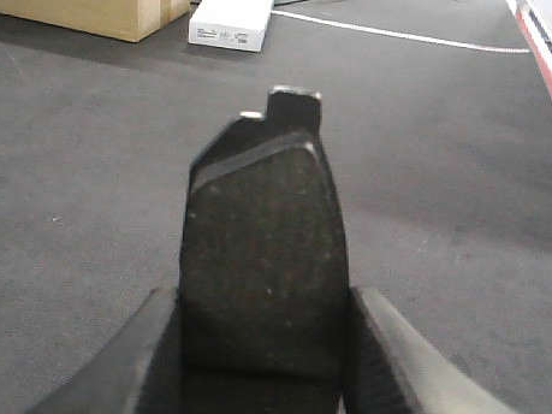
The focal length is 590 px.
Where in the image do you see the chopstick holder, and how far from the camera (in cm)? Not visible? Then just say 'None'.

None

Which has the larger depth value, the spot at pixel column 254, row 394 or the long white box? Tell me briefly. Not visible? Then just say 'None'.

It would be the long white box.

